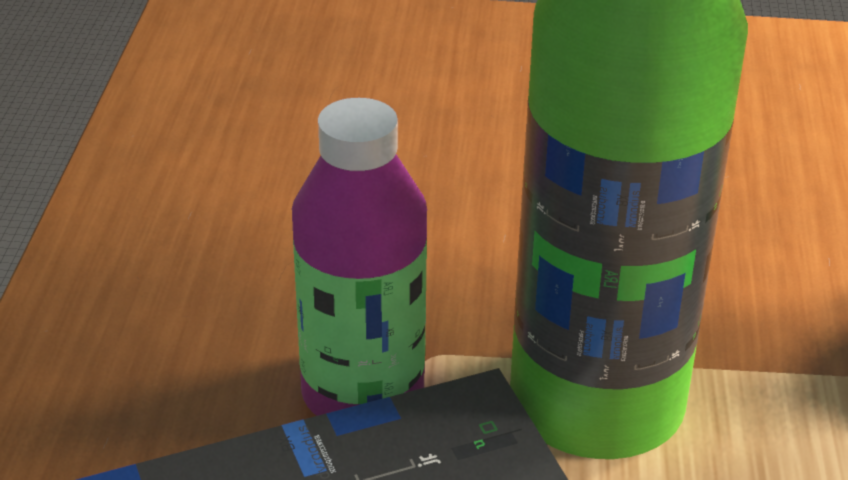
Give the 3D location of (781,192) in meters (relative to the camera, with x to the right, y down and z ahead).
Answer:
(0.182, -0.024, 0.776)

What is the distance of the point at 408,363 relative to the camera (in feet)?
2.06

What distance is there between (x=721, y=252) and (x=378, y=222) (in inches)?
8.89

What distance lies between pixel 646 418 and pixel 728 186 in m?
0.20

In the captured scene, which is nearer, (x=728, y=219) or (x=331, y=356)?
(x=331, y=356)

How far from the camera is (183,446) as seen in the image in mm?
633

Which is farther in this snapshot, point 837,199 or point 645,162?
point 837,199

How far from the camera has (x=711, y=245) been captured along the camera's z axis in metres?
0.59

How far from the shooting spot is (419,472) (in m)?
0.59

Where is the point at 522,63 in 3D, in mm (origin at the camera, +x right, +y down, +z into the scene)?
(56, -101, 871)

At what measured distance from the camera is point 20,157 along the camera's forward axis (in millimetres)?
2048

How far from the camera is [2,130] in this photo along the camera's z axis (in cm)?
209.8

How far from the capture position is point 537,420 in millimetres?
632

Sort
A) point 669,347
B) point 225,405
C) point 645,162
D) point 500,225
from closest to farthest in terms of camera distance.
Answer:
1. point 645,162
2. point 669,347
3. point 225,405
4. point 500,225

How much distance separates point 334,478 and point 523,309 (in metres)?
0.10

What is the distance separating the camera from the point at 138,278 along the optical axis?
0.72 meters

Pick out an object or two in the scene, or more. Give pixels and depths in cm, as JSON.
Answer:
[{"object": "bottle", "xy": [359, 263], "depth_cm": 58.4}]

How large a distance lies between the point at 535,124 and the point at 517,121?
26.9cm
